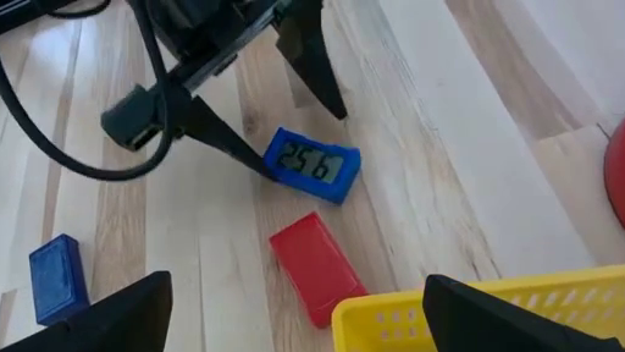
(1) Left or right of the claw is the small blue clock-like block seen at (315,166)?
Solution: right
(2) Along the gripper's forward direction, how far do the fingertips have left to the yellow tray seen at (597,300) (mm)?
Solution: 46 millimeters
(3) How much should the claw move across and up or down to aim at the yellow tray (mm)?
Solution: right 128 millimeters, down 32 millimeters
(4) left or right to line up w/ the red block seen at (313,260)?
Solution: right
(5) how far till the fingertips are even with the red block seen at (313,260)
Answer in mm.
Solution: 115 millimeters
